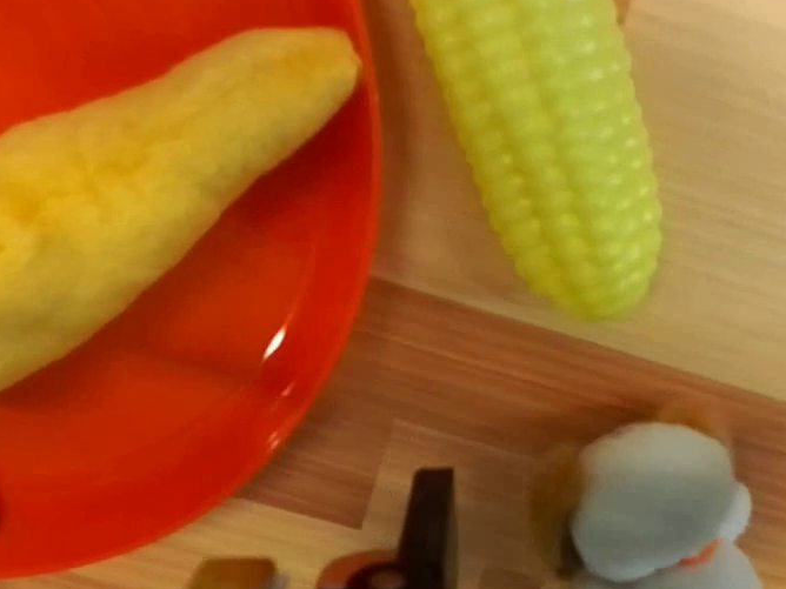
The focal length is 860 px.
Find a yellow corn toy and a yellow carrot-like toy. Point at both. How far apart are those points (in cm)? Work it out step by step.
Yellow corn toy: at (558, 161), depth ≈ 14.9 cm
Yellow carrot-like toy: at (52, 227), depth ≈ 14.4 cm
Offset in the image plane ≈ 8.5 cm
Depth offset = 14.9 - 14.4 = 0.5 cm
Straight-line distance = sqrt(offset in the image plane^2 + depth offset^2) = sqrt(8.5^2 + 0.5^2) = 8.5 cm
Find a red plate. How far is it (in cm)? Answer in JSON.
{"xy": [241, 408], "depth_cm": 18.7}
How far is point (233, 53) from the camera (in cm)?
14.5
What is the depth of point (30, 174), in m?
0.141
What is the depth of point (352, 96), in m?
0.157
